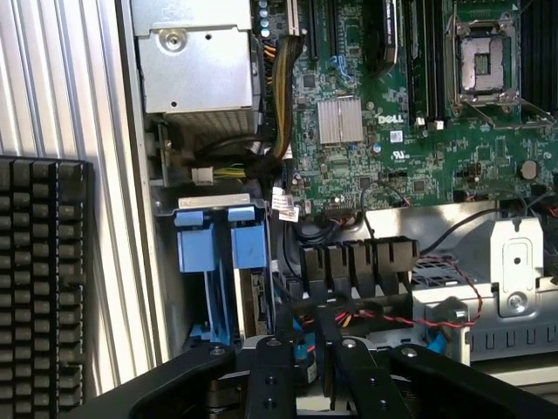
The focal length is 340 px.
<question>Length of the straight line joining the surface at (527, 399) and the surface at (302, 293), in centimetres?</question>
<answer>Approximately 21.5 centimetres.</answer>
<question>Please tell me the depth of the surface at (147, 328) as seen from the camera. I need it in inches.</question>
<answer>Depth: 15.3 inches.</answer>
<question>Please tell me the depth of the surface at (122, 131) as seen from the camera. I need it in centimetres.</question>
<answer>It's roughly 36.2 centimetres from the lens.</answer>
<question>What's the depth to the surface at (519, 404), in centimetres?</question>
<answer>Depth: 7.5 centimetres.</answer>
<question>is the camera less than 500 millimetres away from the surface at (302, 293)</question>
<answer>Yes</answer>
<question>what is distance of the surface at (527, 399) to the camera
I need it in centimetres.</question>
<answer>7.6 centimetres from the camera.</answer>
